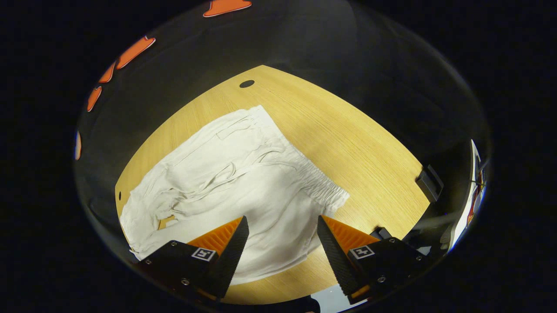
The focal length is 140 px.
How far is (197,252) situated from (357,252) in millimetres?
106

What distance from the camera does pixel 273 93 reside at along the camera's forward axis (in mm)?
343

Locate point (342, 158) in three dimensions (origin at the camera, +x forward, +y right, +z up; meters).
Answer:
(0.226, 0.110, 0.002)

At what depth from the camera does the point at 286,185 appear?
0.682 feet

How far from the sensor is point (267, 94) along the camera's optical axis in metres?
0.343

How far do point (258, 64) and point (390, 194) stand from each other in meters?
0.684

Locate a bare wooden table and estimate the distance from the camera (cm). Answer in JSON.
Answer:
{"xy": [347, 143], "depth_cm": 23.8}

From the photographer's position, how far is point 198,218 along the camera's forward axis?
0.643 ft

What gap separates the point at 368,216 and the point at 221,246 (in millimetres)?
208

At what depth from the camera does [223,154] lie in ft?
0.842

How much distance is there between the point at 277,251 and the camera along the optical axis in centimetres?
15.9

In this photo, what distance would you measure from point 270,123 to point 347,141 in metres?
0.157

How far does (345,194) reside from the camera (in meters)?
0.192

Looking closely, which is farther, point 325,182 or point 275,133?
point 275,133

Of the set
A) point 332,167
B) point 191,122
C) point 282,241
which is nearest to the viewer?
point 282,241

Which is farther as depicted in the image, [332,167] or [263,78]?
[263,78]

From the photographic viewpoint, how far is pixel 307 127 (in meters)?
0.269

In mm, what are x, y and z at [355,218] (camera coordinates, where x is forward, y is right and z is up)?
(174, 117, -102)
